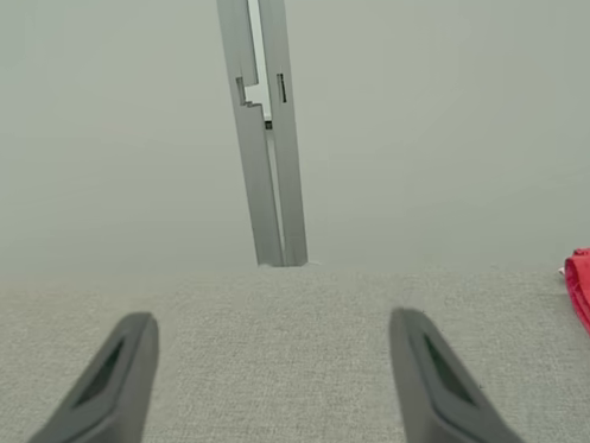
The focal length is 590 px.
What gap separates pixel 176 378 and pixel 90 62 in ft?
1.906

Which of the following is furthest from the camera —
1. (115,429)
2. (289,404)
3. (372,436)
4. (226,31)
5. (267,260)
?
(267,260)

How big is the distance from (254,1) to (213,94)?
0.413 ft

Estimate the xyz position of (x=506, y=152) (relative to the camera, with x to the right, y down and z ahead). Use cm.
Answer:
(26.3, -8.4, 76.7)

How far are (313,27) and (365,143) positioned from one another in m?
0.157

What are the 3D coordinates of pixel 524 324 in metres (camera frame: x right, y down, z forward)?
(0.151, 0.069, 0.395)

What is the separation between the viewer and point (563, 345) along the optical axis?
0.369 metres

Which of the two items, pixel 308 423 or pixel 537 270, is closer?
pixel 308 423

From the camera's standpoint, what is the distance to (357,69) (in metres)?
0.757

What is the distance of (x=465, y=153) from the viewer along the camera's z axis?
0.775 metres

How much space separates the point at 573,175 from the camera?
2.508ft

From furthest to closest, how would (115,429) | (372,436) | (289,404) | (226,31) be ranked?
1. (226,31)
2. (289,404)
3. (372,436)
4. (115,429)

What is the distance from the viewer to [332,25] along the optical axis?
0.743 meters

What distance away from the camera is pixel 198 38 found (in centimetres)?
77.5

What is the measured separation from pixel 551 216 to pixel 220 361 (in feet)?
1.856

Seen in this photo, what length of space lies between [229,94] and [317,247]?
24.6cm

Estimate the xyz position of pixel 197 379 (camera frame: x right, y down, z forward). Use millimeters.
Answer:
(-62, 101, 363)

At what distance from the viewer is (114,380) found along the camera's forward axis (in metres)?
0.088

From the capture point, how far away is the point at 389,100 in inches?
30.17

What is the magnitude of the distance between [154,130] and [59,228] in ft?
0.783

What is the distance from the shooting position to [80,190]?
882 mm

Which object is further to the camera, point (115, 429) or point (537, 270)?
point (537, 270)

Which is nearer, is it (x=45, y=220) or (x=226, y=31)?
(x=226, y=31)
